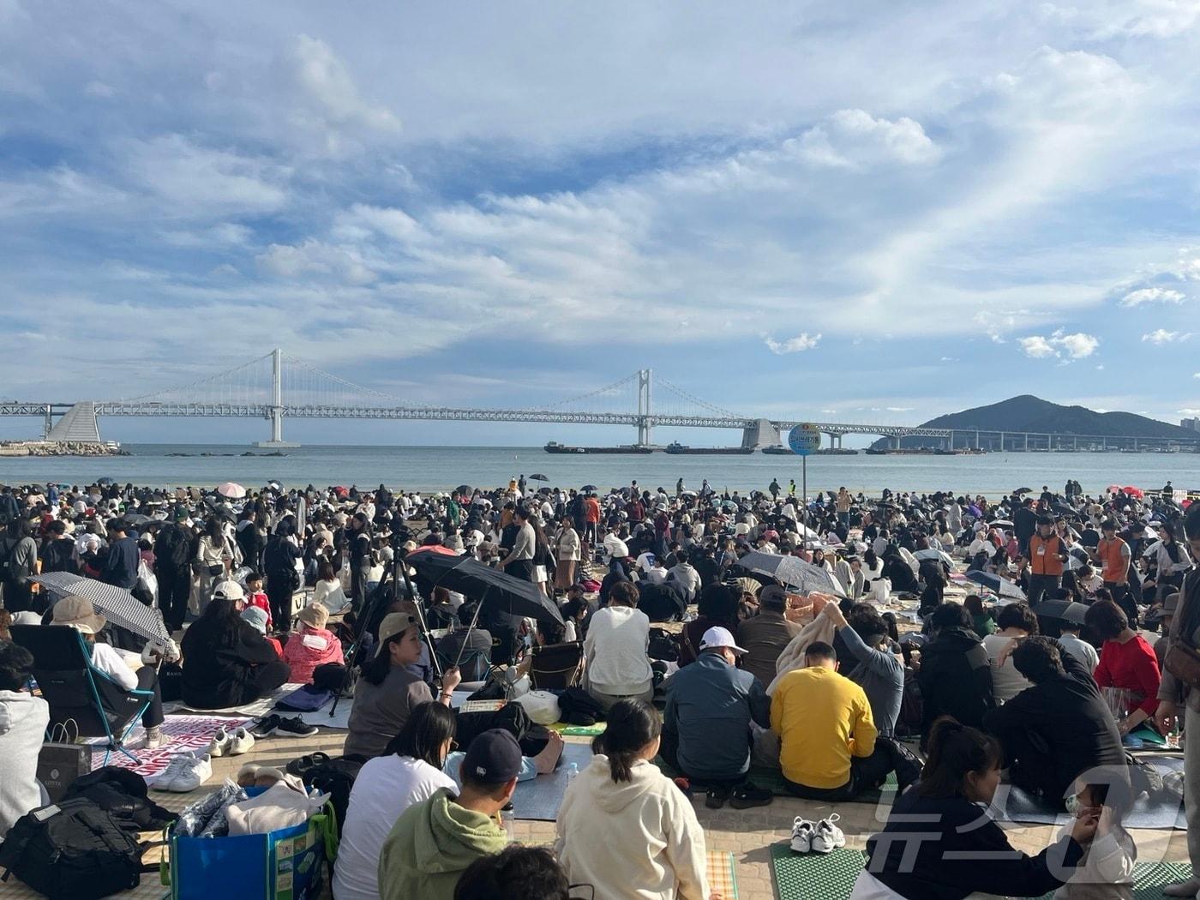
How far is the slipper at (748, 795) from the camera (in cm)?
417.2
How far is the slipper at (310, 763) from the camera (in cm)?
371.3
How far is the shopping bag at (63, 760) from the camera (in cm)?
390.0
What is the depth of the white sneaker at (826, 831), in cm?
369.5
